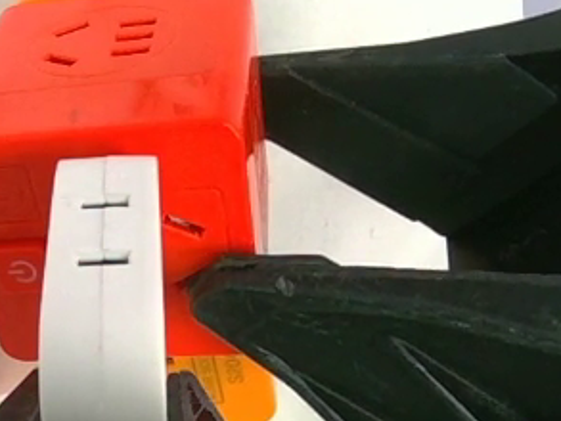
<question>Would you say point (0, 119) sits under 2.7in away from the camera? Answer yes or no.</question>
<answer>No</answer>
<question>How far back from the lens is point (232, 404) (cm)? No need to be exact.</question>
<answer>24cm</answer>
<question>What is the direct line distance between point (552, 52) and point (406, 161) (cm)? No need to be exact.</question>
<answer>4cm</answer>
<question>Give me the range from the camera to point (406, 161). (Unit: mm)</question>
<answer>221mm</answer>
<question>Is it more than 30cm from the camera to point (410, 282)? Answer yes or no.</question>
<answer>No</answer>
